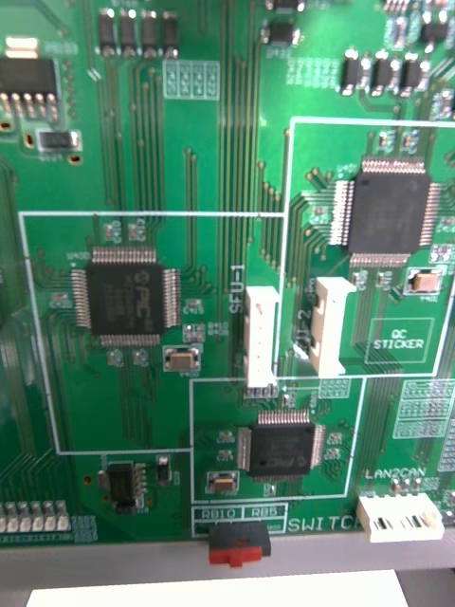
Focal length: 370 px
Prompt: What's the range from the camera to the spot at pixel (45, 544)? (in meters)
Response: approximately 0.063 m

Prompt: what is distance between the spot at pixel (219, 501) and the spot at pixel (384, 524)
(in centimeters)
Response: approximately 2.8 cm

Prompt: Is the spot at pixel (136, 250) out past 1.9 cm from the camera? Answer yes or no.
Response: yes

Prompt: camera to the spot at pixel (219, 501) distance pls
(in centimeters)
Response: approximately 6.2 cm

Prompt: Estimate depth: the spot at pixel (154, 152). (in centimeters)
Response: approximately 4.3 cm

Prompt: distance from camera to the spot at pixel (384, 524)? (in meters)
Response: approximately 0.061 m

